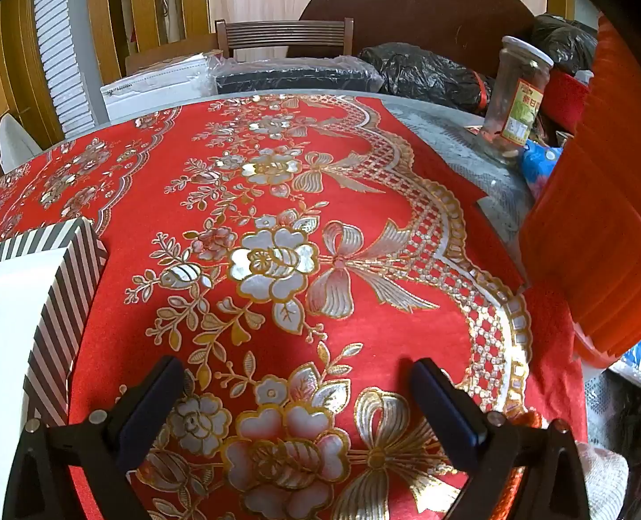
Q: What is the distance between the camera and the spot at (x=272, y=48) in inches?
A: 28.4
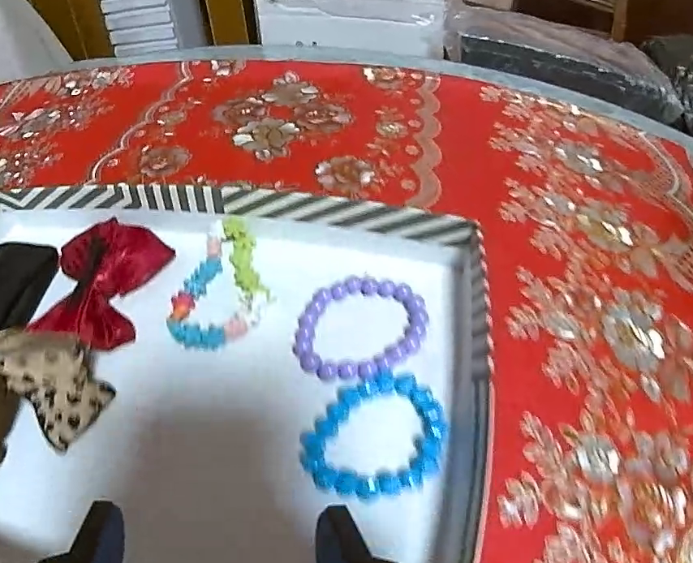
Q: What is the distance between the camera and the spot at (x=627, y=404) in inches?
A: 9.3
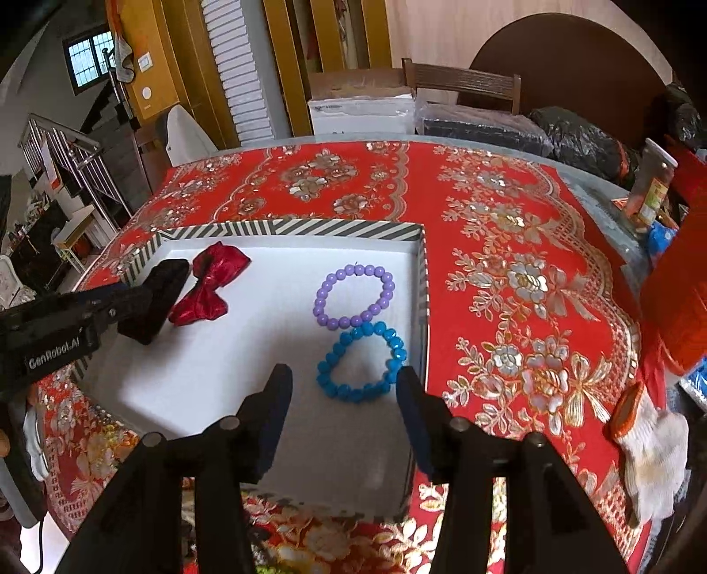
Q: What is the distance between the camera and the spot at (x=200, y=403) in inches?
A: 7.3
